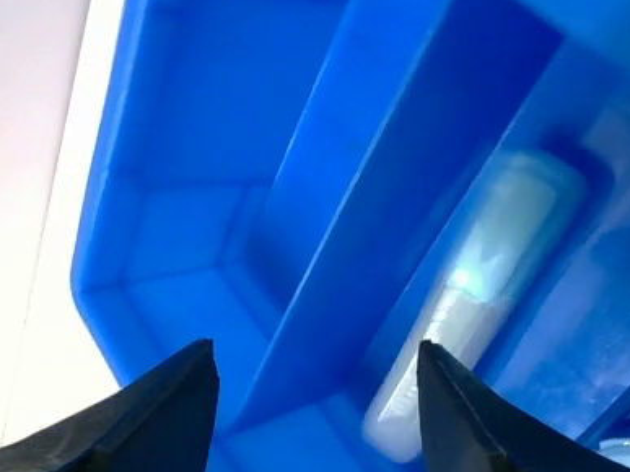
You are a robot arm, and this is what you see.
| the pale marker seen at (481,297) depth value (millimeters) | 190 |
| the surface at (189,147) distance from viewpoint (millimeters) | 238 |
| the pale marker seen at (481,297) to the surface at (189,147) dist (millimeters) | 119 |
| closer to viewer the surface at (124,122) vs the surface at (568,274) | surface at (568,274) |
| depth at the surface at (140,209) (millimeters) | 244 |
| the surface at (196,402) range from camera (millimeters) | 128 |
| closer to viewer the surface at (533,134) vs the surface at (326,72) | surface at (533,134) |
